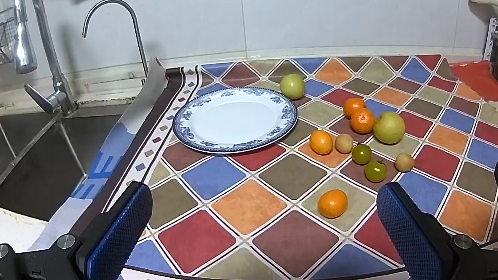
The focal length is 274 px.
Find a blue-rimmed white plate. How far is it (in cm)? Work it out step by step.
Pixel: (197, 136)
Edges: (172, 122), (297, 119)
Size in the image = √((297 - 172)² + (122 - 119)²) = 125 px
Actual size ≈ 21.8 cm
Depth = focal length · actual size / size in the image = 274 · 21.8 / 125 = 47.8 cm
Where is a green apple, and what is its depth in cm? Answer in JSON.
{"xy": [292, 86], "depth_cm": 52.2}
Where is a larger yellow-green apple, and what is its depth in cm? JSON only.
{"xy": [389, 127], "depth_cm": 37.6}
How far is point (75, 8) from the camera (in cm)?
56.3
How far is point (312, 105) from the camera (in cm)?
51.5
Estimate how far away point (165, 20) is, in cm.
59.9
